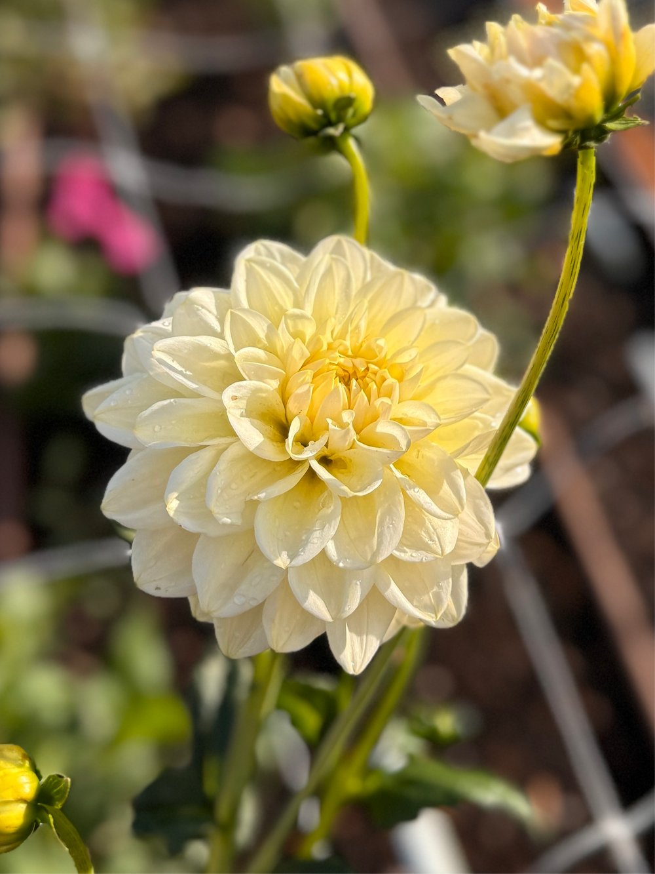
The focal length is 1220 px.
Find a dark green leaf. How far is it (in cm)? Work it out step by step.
Position in the image: (199, 777)
Edges: (164, 840), (234, 661)
Apparent span = sqrt((234 - 164)^2 + (840 - 661)^2) = 192 px
True span ≈ 5.4 cm
Depth = focal length * true span / apparent span = 1220 * 5.4 / 192 = 34.3 cm
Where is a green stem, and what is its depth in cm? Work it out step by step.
Position in the image: (551, 319)
Edges: (486, 484), (593, 151)
Apparent span = sqrt((593 - 486)^2 + (484 - 151)^2) = 350 px
True span ≈ 6.7 cm
Depth = focal length * true span / apparent span = 1220 * 6.7 / 350 = 23.4 cm
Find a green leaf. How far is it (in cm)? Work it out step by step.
Position in the image: (439, 792)
Edges: (364, 790), (525, 795)
Apparent span = sqrt((525 - 364)^2 + (795 - 790)^2) = 161 px
True span ≈ 4.4 cm
Depth = focal length * true span / apparent span = 1220 * 4.4 / 161 = 33.3 cm
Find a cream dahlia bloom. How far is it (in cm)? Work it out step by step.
Position in the image: (308, 450)
Edges: (287, 247), (350, 671)
Apparent span = sqrt((350 - 287)^2 + (671 - 247)^2) = 429 px
True span ≈ 9.2 cm
Depth = focal length * true span / apparent span = 1220 * 9.2 / 429 = 26.2 cm
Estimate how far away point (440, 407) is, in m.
0.27
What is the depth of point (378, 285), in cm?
26.7
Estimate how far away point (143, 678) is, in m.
0.52
